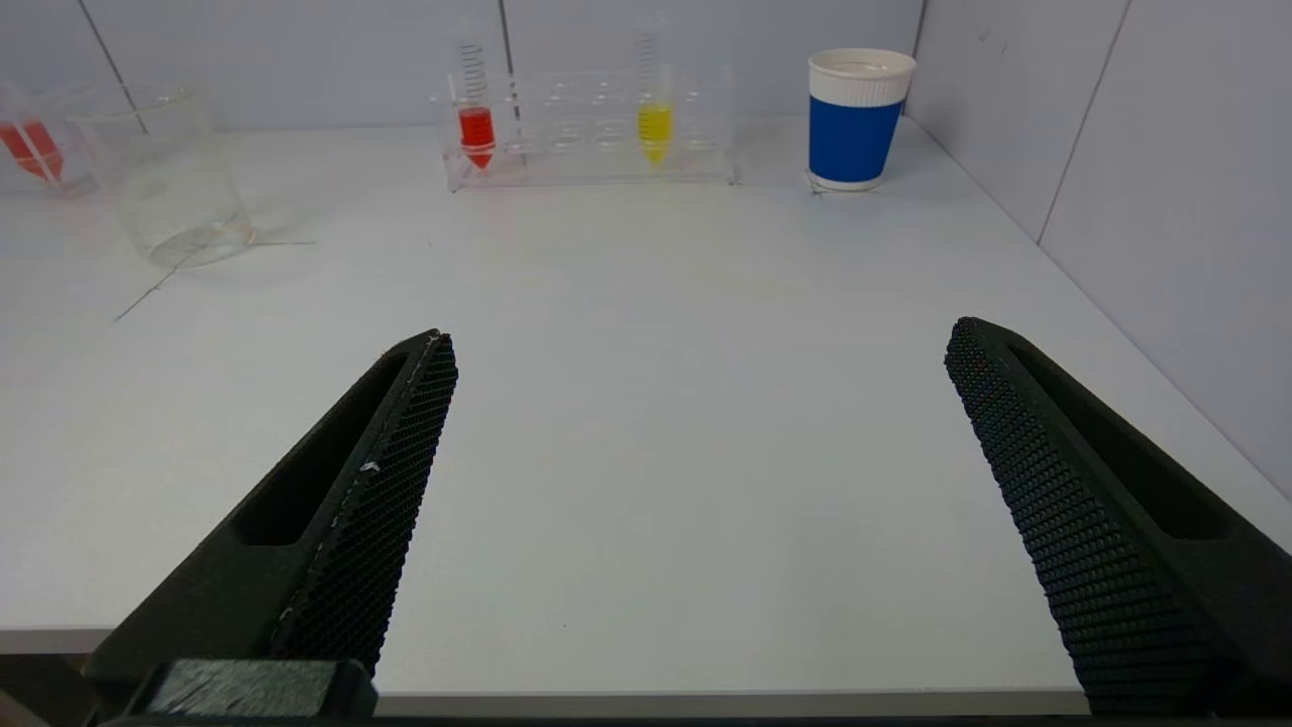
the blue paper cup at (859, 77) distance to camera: 46.0 cm
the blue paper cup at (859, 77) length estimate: 11.2 cm
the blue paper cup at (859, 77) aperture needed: 6.3 cm
